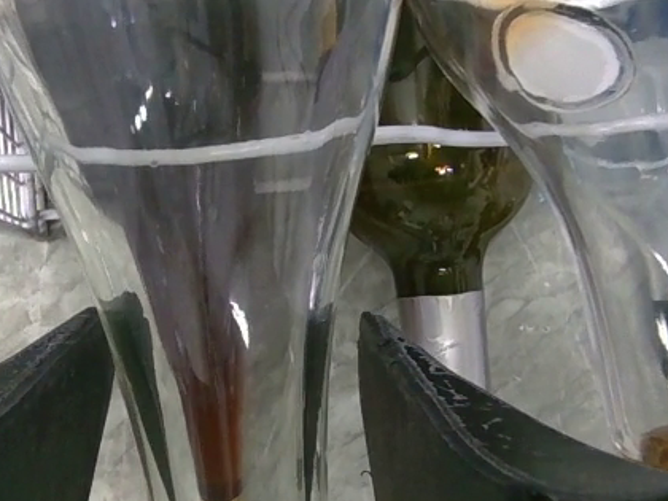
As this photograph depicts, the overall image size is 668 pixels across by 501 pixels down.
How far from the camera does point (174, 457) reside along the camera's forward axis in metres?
0.132

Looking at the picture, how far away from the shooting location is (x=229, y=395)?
5.13 inches

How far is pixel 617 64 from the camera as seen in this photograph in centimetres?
17.1

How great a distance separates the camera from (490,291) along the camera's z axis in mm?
297

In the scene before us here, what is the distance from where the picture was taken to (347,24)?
0.128m

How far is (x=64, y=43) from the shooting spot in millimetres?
114

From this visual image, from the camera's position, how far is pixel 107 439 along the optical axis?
0.249 meters

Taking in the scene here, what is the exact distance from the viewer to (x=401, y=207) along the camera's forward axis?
0.742 ft

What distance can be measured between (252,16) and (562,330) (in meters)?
0.230

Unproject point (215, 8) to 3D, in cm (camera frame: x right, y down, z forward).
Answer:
(-2.0, -4.1, 11.5)

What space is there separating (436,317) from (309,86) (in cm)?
12.2

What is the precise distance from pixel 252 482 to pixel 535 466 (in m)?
0.076

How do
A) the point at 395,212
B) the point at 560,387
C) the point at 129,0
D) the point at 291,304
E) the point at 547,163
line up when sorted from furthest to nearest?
1. the point at 560,387
2. the point at 395,212
3. the point at 547,163
4. the point at 291,304
5. the point at 129,0

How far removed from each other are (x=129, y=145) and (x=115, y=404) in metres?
0.158

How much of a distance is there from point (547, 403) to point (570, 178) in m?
0.176

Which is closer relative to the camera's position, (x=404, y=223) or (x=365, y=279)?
(x=404, y=223)

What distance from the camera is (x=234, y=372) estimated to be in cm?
13.0

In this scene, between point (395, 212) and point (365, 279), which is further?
point (365, 279)

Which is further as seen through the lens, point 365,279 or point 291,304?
point 365,279

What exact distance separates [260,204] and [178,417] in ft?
0.143

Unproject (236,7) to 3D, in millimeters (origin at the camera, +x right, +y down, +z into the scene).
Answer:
(-17, -42, 116)

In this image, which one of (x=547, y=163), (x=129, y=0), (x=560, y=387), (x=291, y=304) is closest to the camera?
(x=129, y=0)

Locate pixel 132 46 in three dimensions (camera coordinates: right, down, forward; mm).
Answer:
(-34, -35, 114)
